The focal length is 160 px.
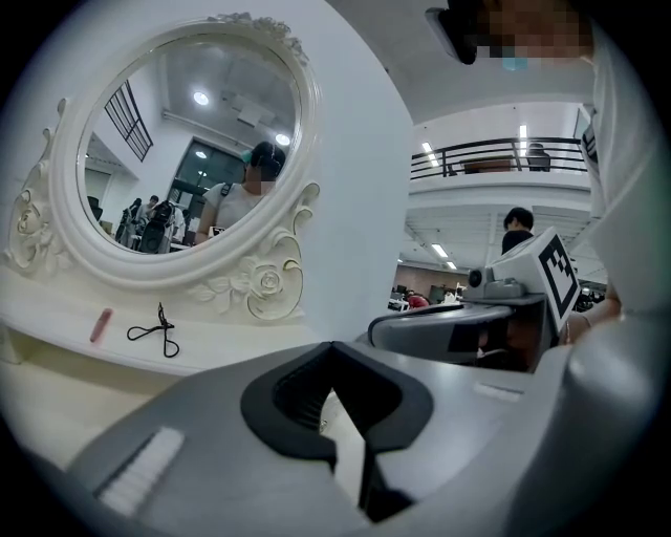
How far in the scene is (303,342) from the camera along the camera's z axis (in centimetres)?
28.5

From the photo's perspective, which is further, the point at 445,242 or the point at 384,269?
the point at 445,242

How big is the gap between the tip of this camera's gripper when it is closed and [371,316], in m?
0.549

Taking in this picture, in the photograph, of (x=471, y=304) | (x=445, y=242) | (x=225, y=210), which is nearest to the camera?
(x=471, y=304)

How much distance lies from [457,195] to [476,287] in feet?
9.235

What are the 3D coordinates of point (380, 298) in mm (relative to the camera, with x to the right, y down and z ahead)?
(202, 139, 638)

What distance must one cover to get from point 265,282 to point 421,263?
18.903 feet

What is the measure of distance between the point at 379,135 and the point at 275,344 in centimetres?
75.7

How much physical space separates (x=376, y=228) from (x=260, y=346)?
1.695 ft

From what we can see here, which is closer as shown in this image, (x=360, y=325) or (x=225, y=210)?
(x=225, y=210)

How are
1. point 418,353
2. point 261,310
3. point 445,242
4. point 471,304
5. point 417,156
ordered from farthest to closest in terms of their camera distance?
1. point 445,242
2. point 417,156
3. point 261,310
4. point 471,304
5. point 418,353

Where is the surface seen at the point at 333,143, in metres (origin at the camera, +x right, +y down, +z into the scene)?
(0.007, -0.349, 0.386)

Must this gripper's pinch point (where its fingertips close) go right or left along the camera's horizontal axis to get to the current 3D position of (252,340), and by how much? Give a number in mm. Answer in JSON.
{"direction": "left", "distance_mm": 144}

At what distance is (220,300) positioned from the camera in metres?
0.244

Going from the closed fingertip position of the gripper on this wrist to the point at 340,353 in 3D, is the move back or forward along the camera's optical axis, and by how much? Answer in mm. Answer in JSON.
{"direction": "back", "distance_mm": 19}

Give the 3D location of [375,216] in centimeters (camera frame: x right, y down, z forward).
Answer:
(16.2, -17.8, 55.3)

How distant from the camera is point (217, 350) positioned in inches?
7.02

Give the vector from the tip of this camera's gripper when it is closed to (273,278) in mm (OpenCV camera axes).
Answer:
(-117, -29, 174)

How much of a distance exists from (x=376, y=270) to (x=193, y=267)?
55.6 cm

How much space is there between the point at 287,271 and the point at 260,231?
99mm

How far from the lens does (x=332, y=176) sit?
0.403 meters

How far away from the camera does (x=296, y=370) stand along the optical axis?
6.8cm

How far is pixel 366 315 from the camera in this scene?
0.587 meters

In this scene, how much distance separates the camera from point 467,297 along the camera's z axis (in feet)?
0.428

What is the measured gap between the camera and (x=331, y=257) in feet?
1.455

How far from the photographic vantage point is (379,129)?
504mm

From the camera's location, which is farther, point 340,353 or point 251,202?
point 251,202
